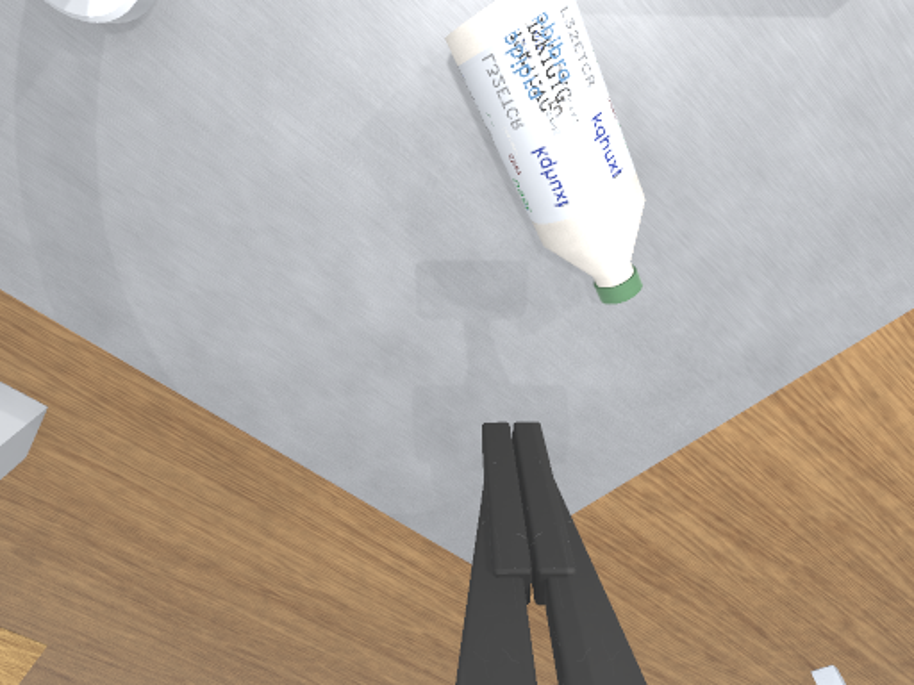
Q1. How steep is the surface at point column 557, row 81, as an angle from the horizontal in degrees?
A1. 18 degrees.

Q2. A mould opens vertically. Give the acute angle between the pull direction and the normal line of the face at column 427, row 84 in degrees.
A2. 0 degrees.

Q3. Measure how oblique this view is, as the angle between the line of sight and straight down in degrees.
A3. 33 degrees.

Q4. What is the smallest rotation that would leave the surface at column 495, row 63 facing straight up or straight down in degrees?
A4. 24 degrees.

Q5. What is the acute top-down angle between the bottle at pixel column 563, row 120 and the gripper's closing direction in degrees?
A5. 62 degrees.

